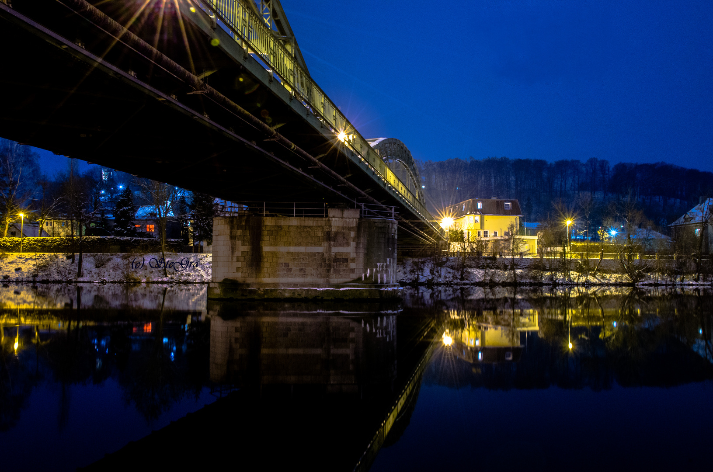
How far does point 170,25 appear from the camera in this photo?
8.32m

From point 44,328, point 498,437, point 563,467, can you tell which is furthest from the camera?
point 44,328

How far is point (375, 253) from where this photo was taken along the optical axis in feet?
72.0

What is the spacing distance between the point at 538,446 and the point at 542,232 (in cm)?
6590

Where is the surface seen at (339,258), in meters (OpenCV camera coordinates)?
(-0.87, 1.10, 21.70)

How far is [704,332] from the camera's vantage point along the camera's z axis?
1410 centimetres

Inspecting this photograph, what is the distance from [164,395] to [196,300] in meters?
17.5

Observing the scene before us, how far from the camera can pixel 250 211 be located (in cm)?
2497

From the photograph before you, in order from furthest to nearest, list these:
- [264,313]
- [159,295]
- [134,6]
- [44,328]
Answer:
1. [159,295]
2. [264,313]
3. [44,328]
4. [134,6]

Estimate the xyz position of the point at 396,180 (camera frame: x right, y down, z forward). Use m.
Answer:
(2.75, -3.83, 30.17)

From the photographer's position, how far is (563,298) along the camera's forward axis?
28234 millimetres

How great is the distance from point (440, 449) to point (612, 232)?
68.1 m

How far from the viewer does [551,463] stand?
485 centimetres

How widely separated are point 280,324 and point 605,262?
1743 inches

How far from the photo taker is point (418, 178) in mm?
57344

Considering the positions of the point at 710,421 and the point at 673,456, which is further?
the point at 710,421

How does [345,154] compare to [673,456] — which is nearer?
[673,456]

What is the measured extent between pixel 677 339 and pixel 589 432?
9.47 metres

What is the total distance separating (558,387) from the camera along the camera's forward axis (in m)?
7.87

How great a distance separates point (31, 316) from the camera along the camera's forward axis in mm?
16281

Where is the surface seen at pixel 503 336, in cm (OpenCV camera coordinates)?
(441, 302, 1305)

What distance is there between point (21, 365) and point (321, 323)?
810 cm

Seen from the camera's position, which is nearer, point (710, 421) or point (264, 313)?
point (710, 421)
